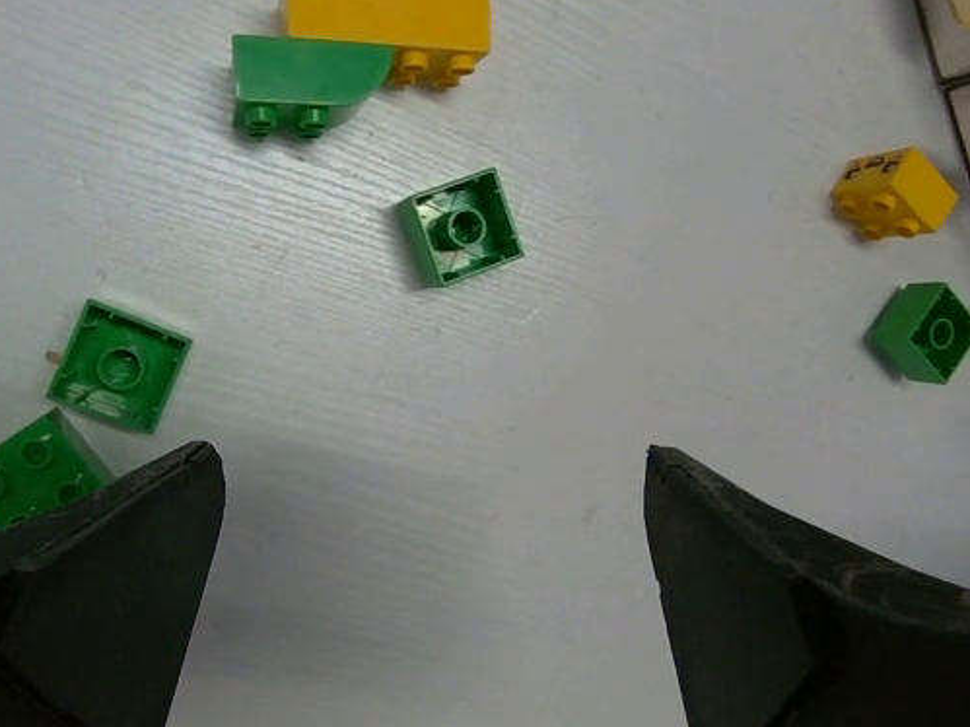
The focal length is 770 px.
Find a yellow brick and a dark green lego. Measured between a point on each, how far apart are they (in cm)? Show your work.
Yellow brick: pixel (436, 28), depth ≈ 23.5 cm
Dark green lego: pixel (119, 364), depth ≈ 23.4 cm
Offset across the image ≈ 14.3 cm
Depth offset = 23.5 - 23.4 = 0.1 cm
Total distance = √(offset across the image² + depth offset²) = √(14.3² + 0.1²) = 14.3 cm
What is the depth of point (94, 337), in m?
0.23
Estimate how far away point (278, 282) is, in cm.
25.9
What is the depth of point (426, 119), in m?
0.27
